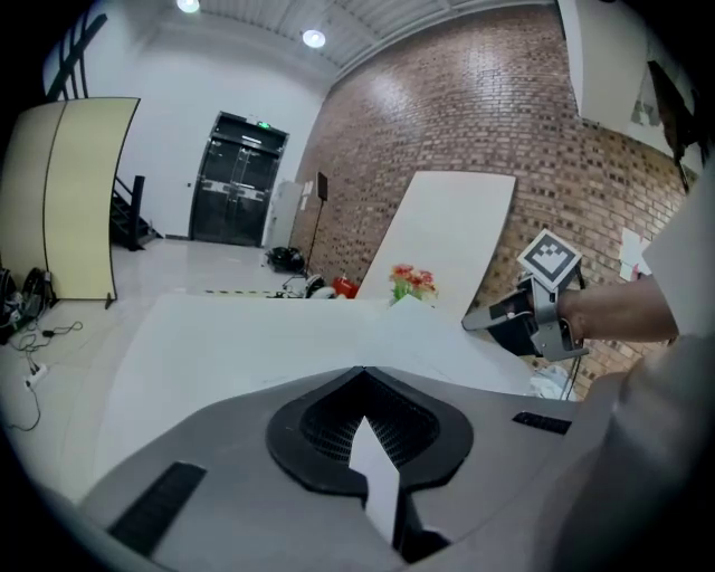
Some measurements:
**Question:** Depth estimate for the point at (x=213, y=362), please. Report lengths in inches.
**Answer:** Roughly 7.7 inches.

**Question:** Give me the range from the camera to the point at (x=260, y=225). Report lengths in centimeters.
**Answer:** Roughly 418.8 centimeters.

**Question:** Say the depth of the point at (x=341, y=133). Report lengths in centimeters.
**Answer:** Roughly 256.3 centimeters.

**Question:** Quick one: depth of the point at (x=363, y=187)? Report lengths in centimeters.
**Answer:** Roughly 205.0 centimeters.

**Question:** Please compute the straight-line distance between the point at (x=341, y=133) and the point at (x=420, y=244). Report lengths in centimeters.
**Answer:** Roughly 299.7 centimeters.

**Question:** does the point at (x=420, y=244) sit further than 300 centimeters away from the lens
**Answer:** No.

